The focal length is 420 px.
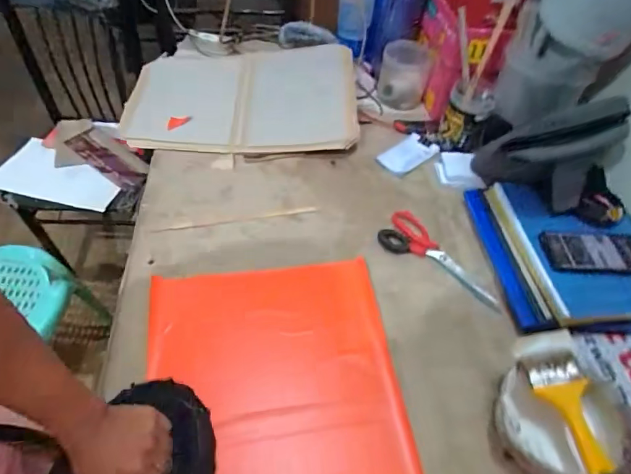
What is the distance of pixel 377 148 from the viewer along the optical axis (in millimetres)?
882

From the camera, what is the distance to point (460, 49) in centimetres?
87.9

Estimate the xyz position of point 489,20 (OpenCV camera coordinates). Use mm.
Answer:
(334, -414, 808)

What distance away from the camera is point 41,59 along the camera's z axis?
4.278 ft

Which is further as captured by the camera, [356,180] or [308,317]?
[356,180]

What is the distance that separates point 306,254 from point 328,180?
0.181 m

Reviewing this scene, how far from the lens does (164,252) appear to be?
69.1 cm

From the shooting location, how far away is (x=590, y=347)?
643 millimetres

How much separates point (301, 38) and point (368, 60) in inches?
7.26

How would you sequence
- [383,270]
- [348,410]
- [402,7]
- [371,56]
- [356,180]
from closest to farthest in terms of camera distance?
[348,410], [383,270], [356,180], [402,7], [371,56]

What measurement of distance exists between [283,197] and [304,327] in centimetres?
26.4

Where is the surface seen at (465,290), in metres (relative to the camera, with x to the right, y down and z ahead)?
(0.245, 0.088, 0.689)

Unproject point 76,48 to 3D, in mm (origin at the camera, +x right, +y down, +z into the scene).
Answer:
(-729, -575, 1289)

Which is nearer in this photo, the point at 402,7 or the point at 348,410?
the point at 348,410

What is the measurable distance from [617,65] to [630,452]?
0.601 meters

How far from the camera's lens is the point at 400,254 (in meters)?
0.727

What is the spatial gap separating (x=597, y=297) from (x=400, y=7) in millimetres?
723

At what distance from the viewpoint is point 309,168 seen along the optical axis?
839 mm

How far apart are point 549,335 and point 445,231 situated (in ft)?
0.867

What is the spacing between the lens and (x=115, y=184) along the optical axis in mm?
1231

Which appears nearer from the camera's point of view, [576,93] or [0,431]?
[0,431]

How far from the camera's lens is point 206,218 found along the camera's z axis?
74.3 centimetres

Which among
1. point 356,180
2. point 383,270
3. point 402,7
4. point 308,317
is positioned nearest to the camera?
point 308,317
